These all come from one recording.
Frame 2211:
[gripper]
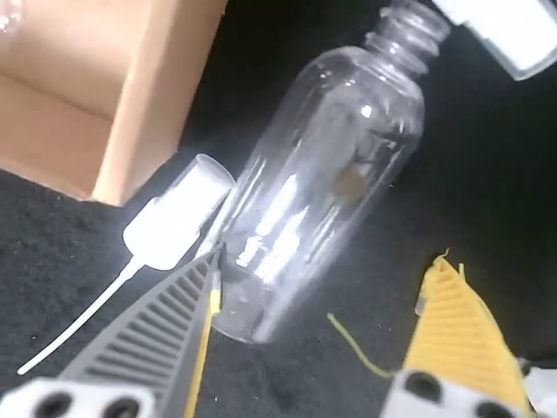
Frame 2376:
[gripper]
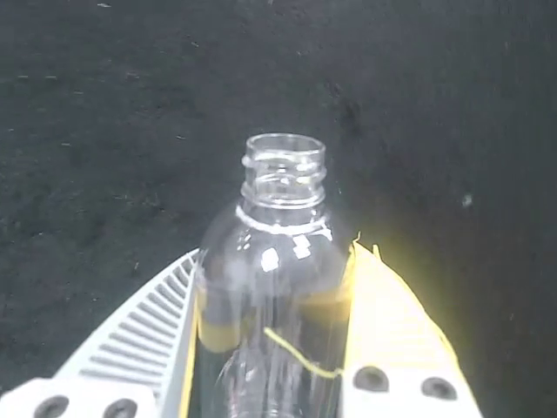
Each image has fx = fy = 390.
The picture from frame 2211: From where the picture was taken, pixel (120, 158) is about 94 millimeters away.
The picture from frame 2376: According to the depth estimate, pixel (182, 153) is 201 millimeters from the camera.
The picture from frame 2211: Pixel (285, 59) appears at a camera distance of 136 millimeters.
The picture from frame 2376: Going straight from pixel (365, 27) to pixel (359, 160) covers 94 millimeters.
